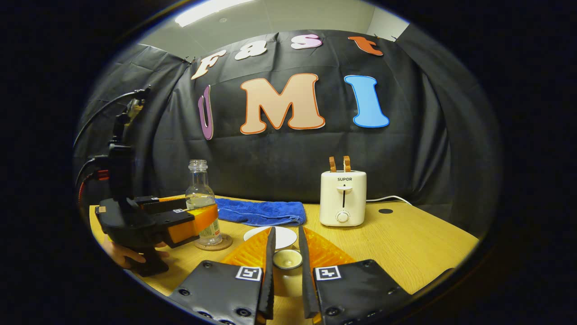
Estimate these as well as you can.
The distance from the camera to the point at <316, 162> is 57.5 centimetres.
The distance from the camera to the point at <202, 164> is 24.0 centimetres.
The distance from the camera to the point at <394, 148> is 47.2 centimetres.
The distance from the camera to the point at <387, 155> is 48.5 centimetres.
The distance from the camera to the point at <171, 141> is 77.7 centimetres.
The distance from the camera to the point at <309, 126> is 56.0 centimetres.
